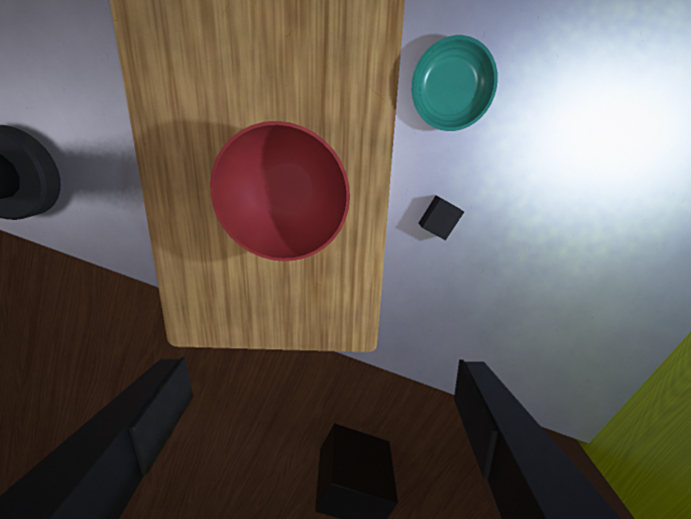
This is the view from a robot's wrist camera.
1. What's the camera depth reading for the point at [161, 415] (cm)? No need to be exact.
10cm
2. What's the camera depth reading for the bowl near [454, 83] (cm)? No need to be exact.
33cm
3. What's the camera depth reading for the block near [441, 217] (cm)? No need to be exact.
35cm
4. What's the camera depth reading for the point at [267, 406] (cm)? No need to be exact.
156cm
5. What's the camera depth reading for the point at [163, 343] (cm)? No need to be exact.
144cm
6. What's the camera depth reading for the point at [3, 84] (cm)? No need to be exact.
33cm
7. Please tell me the depth of the point at [388, 255] as seen from the camera. Use cm. No need to be exact.
39cm
8. How far away from the viewer does the point at [489, 344] sit (cm)? No need to be exact.
43cm
